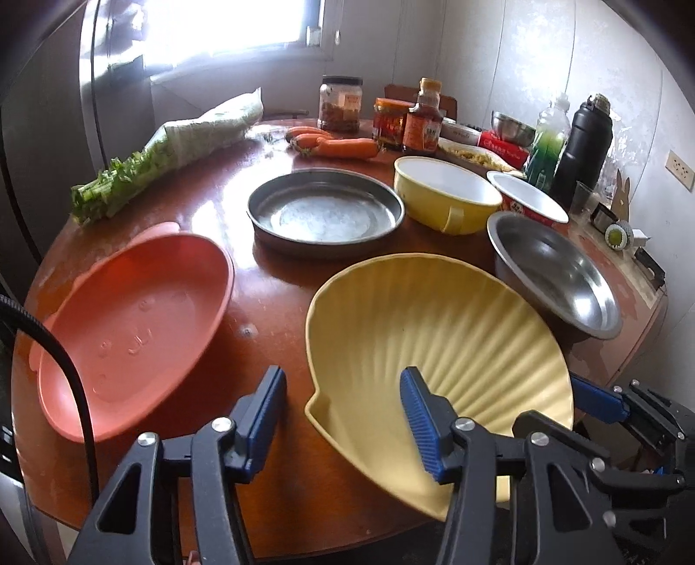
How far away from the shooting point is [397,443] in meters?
0.110

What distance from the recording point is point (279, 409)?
0.356 ft

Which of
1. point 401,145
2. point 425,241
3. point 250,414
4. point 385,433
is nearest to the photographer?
point 250,414

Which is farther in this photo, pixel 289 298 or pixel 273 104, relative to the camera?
pixel 273 104

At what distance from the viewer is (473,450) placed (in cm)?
6.4

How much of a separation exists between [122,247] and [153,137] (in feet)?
0.699

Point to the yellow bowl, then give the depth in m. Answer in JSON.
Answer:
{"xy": [448, 196], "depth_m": 0.192}

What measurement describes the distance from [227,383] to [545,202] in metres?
0.375

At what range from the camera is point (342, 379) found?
0.123 meters

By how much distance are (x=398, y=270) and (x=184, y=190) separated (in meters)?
0.291

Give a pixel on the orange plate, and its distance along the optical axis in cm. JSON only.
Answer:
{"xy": [130, 330], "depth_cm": 13.0}

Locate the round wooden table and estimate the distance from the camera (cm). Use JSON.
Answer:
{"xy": [278, 304], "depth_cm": 16.3}

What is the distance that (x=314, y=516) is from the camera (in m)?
0.086

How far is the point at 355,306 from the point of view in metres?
0.146

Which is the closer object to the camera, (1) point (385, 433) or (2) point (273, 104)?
(1) point (385, 433)

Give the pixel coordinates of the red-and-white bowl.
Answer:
(528, 202)

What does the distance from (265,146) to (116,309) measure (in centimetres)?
38.9

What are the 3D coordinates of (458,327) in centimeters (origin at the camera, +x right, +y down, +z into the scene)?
(7.0, 1.4, 15.4)

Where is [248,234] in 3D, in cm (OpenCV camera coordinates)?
(-8.2, -5.9, 21.2)

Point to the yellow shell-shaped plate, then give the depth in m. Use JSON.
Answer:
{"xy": [435, 339], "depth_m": 0.149}

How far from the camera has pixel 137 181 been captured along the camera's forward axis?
23.4 cm

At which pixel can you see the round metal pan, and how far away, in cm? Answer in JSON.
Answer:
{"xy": [326, 213], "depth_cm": 24.0}

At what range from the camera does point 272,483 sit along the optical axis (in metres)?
0.095
